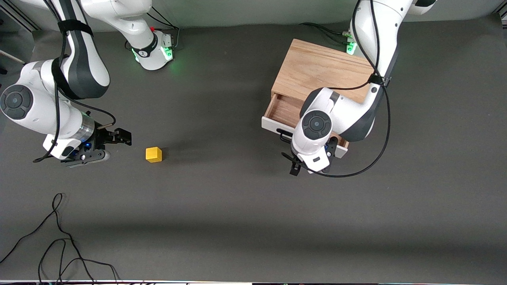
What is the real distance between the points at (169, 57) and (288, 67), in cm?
62.6
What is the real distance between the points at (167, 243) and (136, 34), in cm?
84.9
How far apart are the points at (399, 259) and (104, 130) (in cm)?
107.4
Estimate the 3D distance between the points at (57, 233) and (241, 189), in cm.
73.9
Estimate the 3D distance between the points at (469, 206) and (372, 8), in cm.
87.4
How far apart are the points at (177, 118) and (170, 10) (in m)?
0.555
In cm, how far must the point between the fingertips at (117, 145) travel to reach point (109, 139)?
9.8
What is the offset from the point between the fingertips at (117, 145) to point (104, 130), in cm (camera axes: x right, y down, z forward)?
2.5, -4.6, -11.3
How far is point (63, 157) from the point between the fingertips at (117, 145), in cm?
20.2
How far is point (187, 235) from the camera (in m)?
0.992
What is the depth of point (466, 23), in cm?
128.8
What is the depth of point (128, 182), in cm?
106.9
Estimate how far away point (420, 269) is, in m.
0.916
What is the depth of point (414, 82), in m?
1.184
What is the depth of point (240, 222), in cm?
100.1
